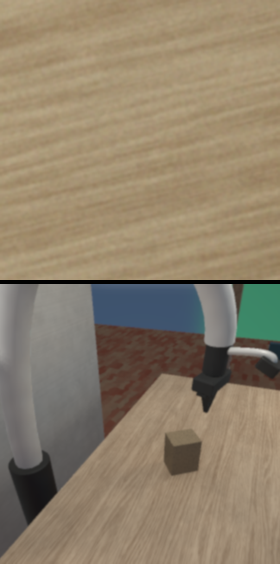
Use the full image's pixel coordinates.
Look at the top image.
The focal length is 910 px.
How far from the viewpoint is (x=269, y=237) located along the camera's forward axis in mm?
256

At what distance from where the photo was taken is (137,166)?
0.247 metres

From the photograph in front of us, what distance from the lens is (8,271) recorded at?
0.257 metres

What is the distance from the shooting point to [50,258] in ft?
0.840
